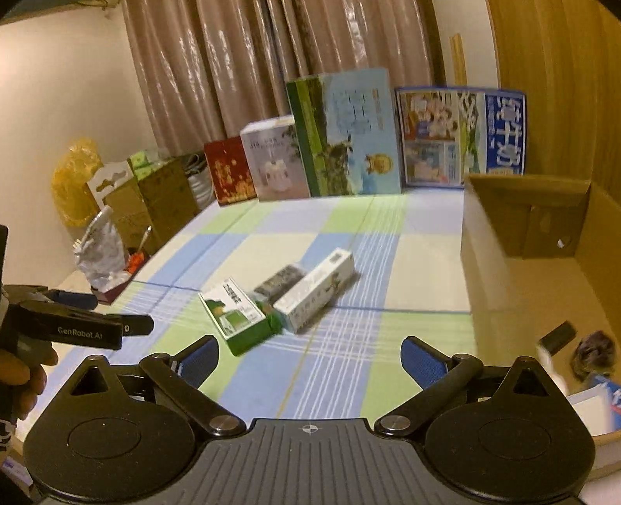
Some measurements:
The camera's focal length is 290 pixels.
The distance from the camera to the open cardboard box located at 481,248 comes out to 0.252 m.
Comparing how far the spot at 505,169 and the spot at 460,463 are from the camera, the nearer is the spot at 460,463.
The spot at 61,266 lies at roughly 1.237 m from the camera.
